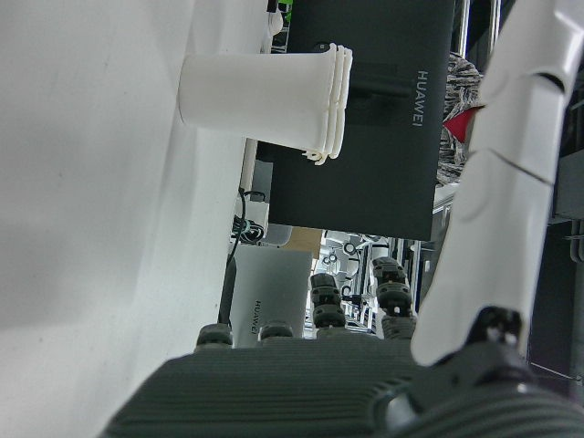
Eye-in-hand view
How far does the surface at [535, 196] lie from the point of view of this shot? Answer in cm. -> 8.4
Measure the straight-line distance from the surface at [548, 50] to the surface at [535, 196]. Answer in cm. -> 3.6
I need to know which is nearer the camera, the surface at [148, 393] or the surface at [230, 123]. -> surface at [148, 393]
